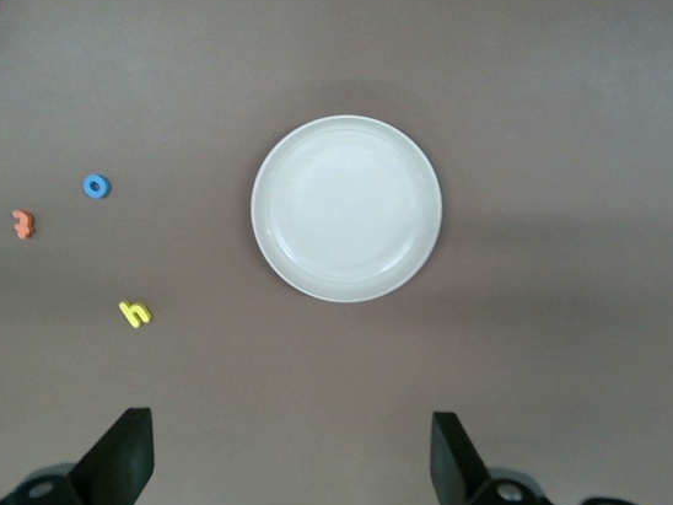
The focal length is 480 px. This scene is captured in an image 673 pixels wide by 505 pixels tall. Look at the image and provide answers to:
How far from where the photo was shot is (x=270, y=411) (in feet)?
1.92

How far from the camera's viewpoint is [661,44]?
478mm

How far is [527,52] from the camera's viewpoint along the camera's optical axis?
481 millimetres

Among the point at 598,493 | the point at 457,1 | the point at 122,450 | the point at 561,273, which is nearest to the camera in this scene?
the point at 122,450

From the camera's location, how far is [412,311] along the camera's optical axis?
0.55 m

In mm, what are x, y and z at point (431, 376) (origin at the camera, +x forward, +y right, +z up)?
(570, 113, -148)

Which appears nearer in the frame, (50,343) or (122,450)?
(122,450)

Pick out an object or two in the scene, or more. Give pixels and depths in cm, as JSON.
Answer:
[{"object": "beige plate", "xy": [346, 209], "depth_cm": 51.8}]

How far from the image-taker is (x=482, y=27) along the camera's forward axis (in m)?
0.48

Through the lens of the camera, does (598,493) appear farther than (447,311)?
Yes

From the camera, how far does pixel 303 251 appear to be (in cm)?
52.7

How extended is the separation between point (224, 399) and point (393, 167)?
1.135 ft

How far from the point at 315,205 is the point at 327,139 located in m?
0.07

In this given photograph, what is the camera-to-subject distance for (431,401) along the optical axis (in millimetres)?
578

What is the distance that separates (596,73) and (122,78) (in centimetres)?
49.1

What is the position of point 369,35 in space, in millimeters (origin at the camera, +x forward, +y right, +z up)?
(479, 33, 220)

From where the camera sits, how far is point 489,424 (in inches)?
23.01

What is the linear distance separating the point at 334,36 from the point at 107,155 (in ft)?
0.90
